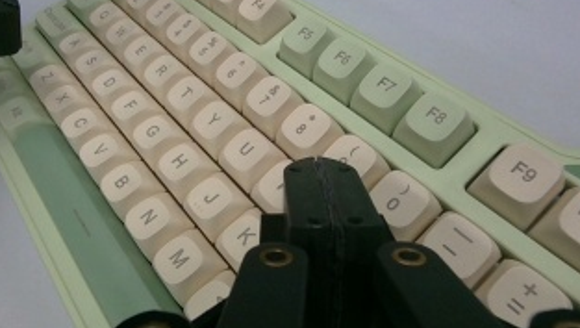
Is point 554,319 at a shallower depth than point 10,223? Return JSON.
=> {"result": true}
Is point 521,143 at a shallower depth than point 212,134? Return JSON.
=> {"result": true}
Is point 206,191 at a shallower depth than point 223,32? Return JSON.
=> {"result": true}
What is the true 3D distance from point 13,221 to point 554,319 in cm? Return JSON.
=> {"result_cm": 19.6}
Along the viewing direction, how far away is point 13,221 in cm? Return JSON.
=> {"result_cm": 17.3}
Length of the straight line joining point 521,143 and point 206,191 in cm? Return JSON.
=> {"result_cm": 9.3}
